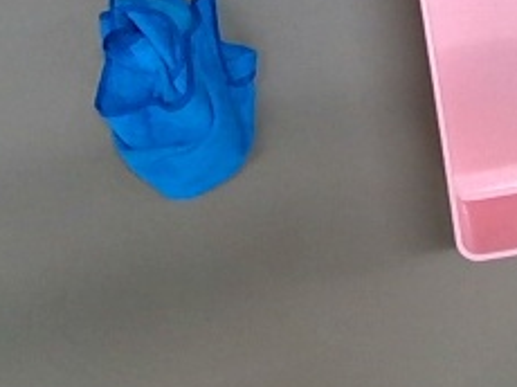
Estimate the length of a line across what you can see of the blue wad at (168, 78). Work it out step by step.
Actual size ≈ 11.0 cm
Edges: (101, 75), (256, 84)
Size in the image = √((256 − 101)² + (84 − 75)²) = 155 px
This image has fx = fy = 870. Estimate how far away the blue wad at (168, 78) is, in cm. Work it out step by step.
Depth = focal length × actual size ÷ size in the image = 870 × 11.0 ÷ 155 = 61.7 cm
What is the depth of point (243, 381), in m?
0.679
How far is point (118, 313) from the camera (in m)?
0.671
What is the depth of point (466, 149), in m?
0.649
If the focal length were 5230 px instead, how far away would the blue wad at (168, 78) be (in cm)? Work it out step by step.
Depth = focal length × actual size ÷ size in the image = 5230 × 11.0 ÷ 155 = 371.2 cm
